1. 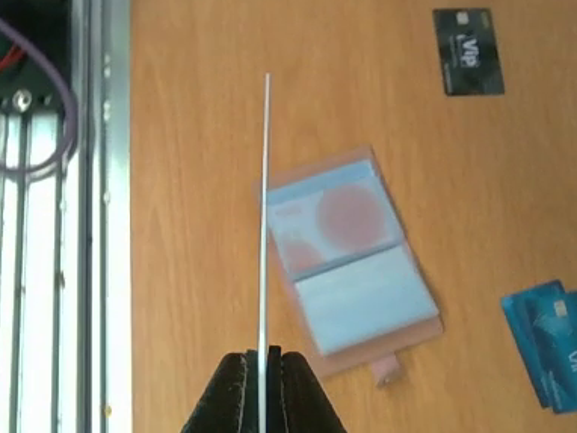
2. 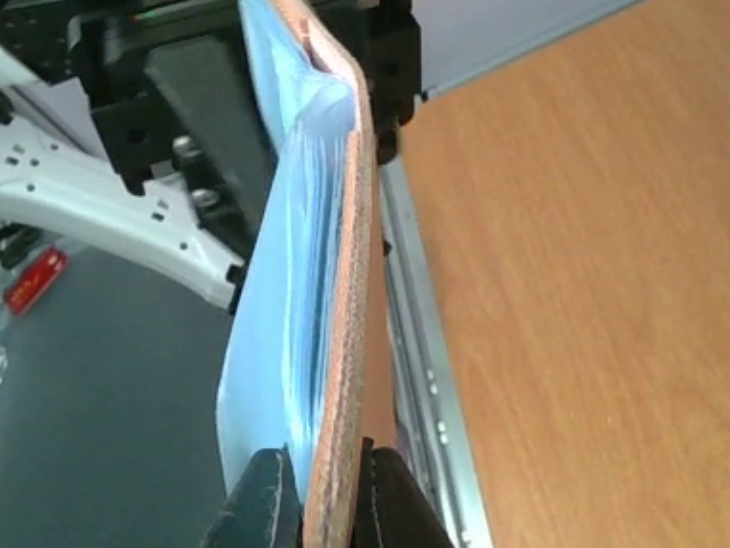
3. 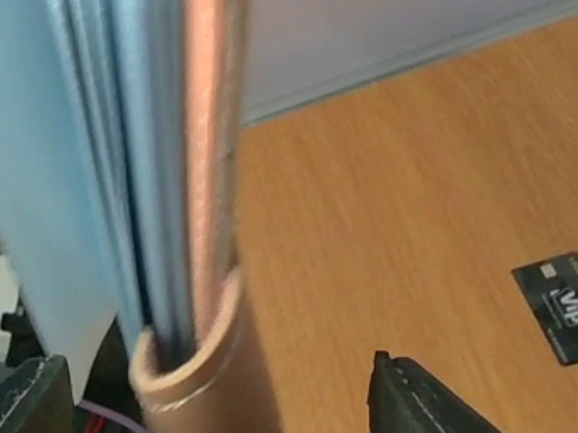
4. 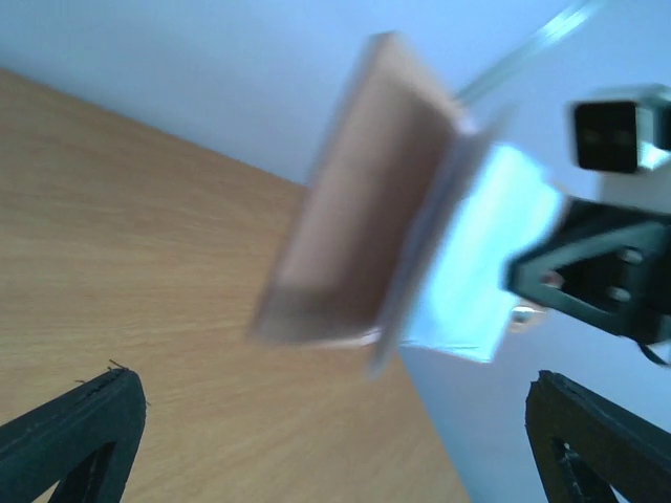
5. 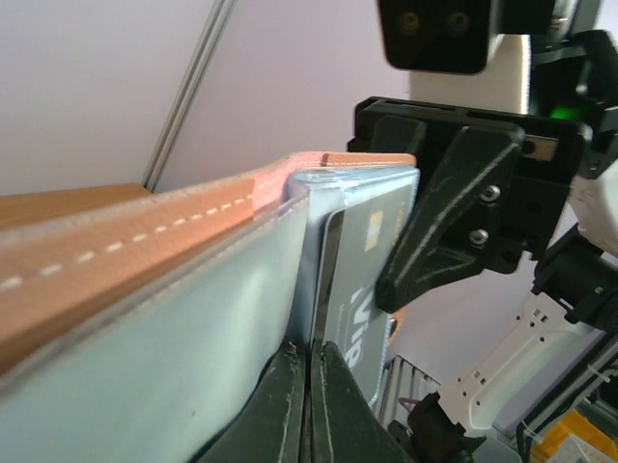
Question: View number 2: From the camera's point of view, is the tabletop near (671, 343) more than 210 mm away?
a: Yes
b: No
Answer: a

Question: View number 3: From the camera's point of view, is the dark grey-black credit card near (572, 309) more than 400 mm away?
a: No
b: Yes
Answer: b

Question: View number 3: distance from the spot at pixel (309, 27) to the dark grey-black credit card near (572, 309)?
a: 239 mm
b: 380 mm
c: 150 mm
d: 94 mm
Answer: b

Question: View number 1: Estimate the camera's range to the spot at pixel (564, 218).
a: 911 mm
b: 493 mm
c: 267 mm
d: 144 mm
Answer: b

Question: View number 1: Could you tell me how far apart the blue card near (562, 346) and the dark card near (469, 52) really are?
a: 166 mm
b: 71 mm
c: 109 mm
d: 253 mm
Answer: d

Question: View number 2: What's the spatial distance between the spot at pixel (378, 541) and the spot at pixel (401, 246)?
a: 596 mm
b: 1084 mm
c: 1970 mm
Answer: a

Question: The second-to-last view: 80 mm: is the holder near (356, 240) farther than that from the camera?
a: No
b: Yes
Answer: b

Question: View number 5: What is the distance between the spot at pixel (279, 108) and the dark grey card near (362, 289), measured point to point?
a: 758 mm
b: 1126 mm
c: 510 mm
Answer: a

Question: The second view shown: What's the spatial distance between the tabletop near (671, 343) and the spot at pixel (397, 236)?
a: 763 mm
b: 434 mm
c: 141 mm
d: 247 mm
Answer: d

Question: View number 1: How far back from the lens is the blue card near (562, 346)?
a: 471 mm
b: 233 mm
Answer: a

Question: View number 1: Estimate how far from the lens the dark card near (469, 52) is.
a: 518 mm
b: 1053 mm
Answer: a

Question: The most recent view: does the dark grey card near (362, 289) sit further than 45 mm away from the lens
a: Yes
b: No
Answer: a

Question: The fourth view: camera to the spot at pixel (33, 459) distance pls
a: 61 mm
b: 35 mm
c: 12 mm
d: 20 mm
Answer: a

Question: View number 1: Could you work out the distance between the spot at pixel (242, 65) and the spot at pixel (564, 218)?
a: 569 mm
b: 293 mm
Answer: b

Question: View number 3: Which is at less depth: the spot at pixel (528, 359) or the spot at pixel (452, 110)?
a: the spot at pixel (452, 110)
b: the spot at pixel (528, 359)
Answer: b

